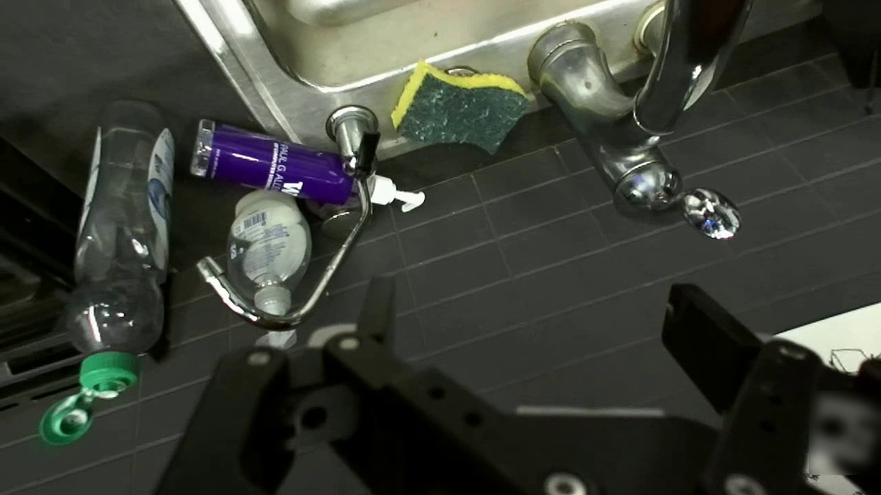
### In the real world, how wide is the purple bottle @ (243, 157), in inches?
about 1.7 in

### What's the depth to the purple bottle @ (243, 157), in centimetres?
about 41.7 cm

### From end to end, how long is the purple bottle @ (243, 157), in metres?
about 0.131 m

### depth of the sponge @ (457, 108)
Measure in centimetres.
about 43.8 cm

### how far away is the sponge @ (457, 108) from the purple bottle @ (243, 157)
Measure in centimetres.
about 18.4 cm

